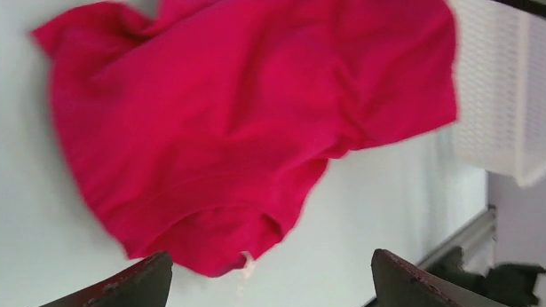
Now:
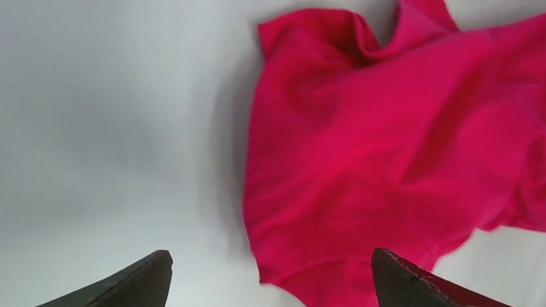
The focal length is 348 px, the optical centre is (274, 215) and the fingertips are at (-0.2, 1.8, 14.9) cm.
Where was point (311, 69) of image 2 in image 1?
[96, 59]
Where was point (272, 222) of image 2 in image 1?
[115, 200]
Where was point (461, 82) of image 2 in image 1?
[250, 37]
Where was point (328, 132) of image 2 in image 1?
[131, 107]
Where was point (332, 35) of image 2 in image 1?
[106, 25]
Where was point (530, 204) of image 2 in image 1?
[363, 124]
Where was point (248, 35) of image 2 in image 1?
[27, 43]
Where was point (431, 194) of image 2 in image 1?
[258, 137]
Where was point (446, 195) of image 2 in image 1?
[271, 134]
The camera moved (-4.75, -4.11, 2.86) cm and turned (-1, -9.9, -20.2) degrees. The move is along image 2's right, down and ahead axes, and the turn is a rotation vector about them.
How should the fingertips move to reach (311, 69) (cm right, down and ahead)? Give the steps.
Same point in image 1: (96, 59)
Lens distortion: small
Corrected for the turn = (96, 59) rotated by (1, 9.9, 20.2) degrees = (225, 21)
Disparity in x = 225 - 311 = -86 px
Pixels from centre = 225 - 274 = -49 px
Depth = (focal length * move right - pixels from centre * move ahead) / disparity = (348 * (-4.75) - (-49) * 2.86) / (-86) = (-1653 - (-140.14)) / (-86) = -1512.86 / (-86) = 17.6 cm
Right of the camera = (x - centre x) * depth / focal length = (311 - 274) * 17.6 / 348 = 1.9 cm
Down from the camera = (y - centre y) * depth / focal length = (69 - 215) * 17.6 / 348 = -7.4 cm
Offset = (right, down, depth) - fingertips = (1.9, -7.4, 17.6) - (-0.2, 1.8, 14.9) = (2.1, -9.2, 2.7) cm
Would the fingertips close on that exact spot? no
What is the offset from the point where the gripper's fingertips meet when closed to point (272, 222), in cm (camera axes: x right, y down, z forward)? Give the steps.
Same point in image 1: (115, 200)
Lens distortion: small
Corrected for the turn = (115, 200) rotated by (1, 9.9, 20.2) degrees = (196, 154)
Disparity in x = 196 - 272 = -76 px
Pixels from centre = 196 - 274 = -78 px
Depth = (focal length * move right - pixels from centre * move ahead) / disparity = (348 * (-4.75) - (-78) * 2.86) / (-76) = (-1653 - (-223.08)) / (-76) = -1429.92 / (-76) = 18.8 cm
Right of the camera = (x - centre x) * depth / focal length = (272 - 274) * 18.8 / 348 = -0.1 cm
Down from the camera = (y - centre y) * depth / focal length = (222 - 215) * 18.8 / 348 = 0.4 cm
Offset = (right, down, depth) - fingertips = (-0.1, 0.4, 18.8) - (-0.2, 1.8, 14.9) = (0.1, -1.4, 3.9) cm
Would the fingertips close on that exact spot? no
